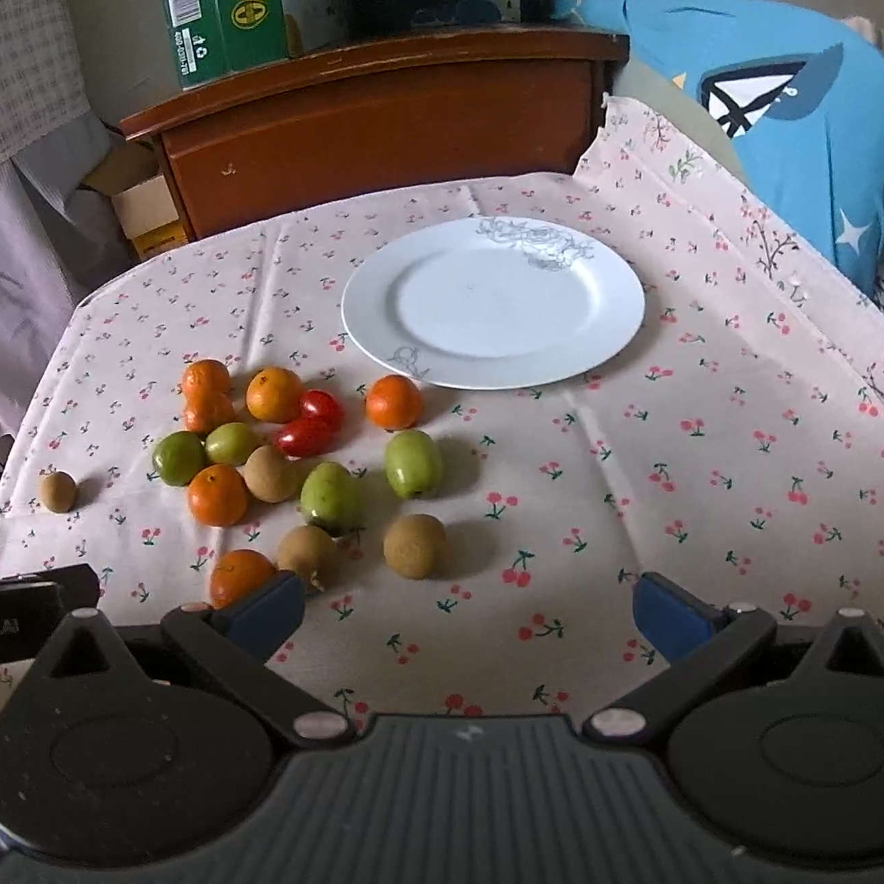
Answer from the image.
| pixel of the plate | (493,307) |
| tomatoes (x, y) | (309,426) |
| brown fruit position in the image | (415,545) |
